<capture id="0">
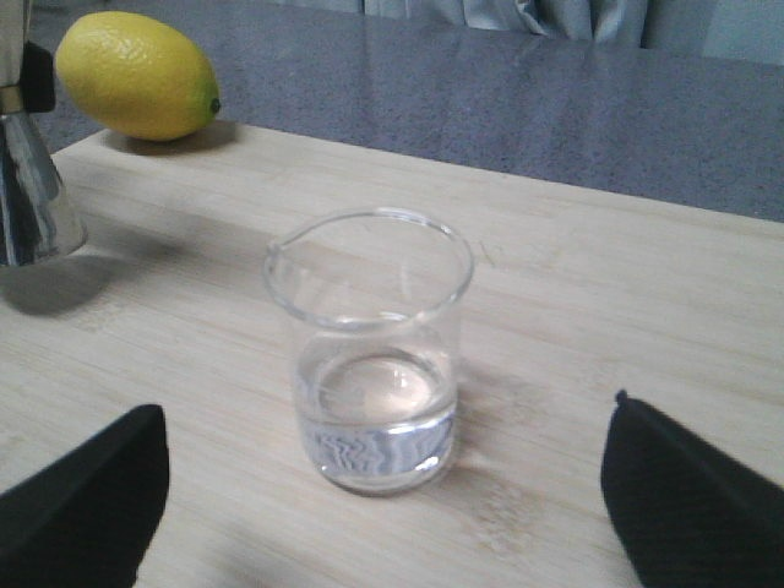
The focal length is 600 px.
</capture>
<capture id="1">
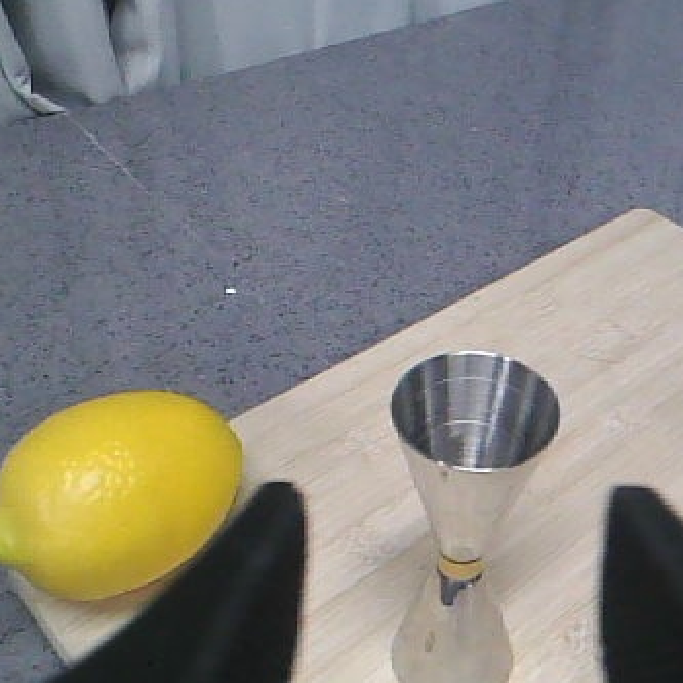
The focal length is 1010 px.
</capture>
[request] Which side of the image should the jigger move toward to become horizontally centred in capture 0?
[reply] right
